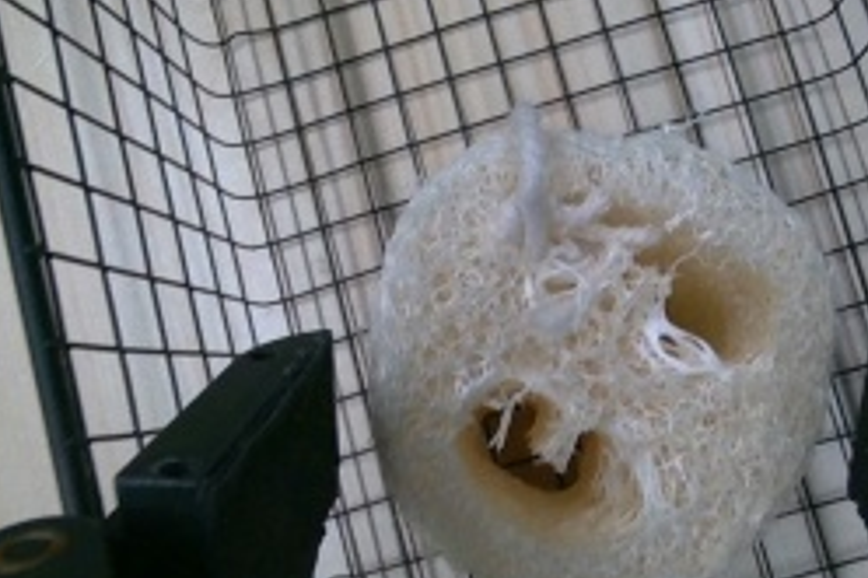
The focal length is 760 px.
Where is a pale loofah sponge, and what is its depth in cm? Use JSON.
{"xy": [600, 341], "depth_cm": 9.2}
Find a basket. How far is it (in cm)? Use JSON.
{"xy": [246, 61], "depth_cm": 18.6}
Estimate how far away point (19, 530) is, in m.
0.063
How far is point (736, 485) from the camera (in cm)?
9.5
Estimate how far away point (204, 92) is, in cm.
18.5
